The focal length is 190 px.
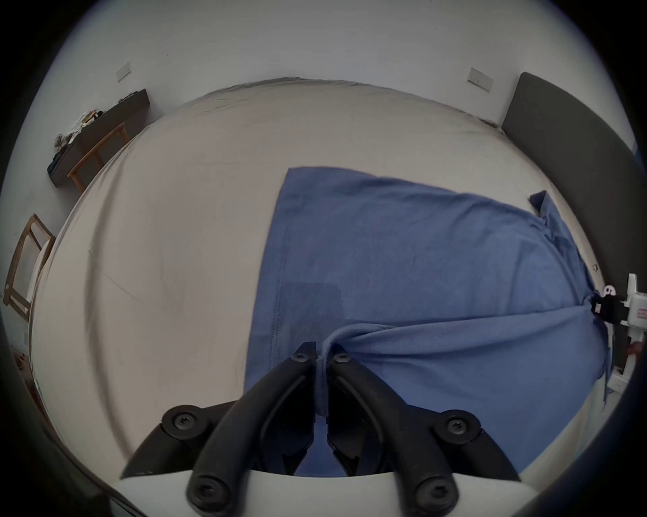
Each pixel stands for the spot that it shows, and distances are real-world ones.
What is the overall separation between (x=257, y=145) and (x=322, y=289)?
0.887 ft

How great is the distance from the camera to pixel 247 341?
0.122m

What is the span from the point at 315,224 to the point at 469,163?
35.8cm

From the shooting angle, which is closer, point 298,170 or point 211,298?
point 211,298

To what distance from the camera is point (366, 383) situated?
0.067m

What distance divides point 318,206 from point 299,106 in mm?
411

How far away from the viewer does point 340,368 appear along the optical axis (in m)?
0.079

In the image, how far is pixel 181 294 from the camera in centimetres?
13.7

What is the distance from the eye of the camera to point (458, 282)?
147 mm

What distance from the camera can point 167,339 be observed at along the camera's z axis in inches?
4.54

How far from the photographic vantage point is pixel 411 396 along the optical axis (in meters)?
0.105

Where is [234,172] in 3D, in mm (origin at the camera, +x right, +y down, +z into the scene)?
(-122, -119, 227)

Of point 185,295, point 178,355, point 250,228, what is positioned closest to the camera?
point 178,355

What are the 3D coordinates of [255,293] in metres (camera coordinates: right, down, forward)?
(-0.053, 0.026, 0.141)

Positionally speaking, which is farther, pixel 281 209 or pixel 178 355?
pixel 281 209

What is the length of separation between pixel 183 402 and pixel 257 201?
202 mm

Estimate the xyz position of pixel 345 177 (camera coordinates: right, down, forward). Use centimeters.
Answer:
(2.5, -9.5, 20.6)

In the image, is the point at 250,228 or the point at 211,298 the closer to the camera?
the point at 211,298

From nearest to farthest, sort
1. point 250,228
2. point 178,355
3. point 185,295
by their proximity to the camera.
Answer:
point 178,355 → point 185,295 → point 250,228

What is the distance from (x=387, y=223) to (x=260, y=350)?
0.511ft

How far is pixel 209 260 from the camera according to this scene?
156 mm

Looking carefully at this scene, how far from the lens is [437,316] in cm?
13.2

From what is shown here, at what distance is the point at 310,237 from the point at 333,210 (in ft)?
0.133
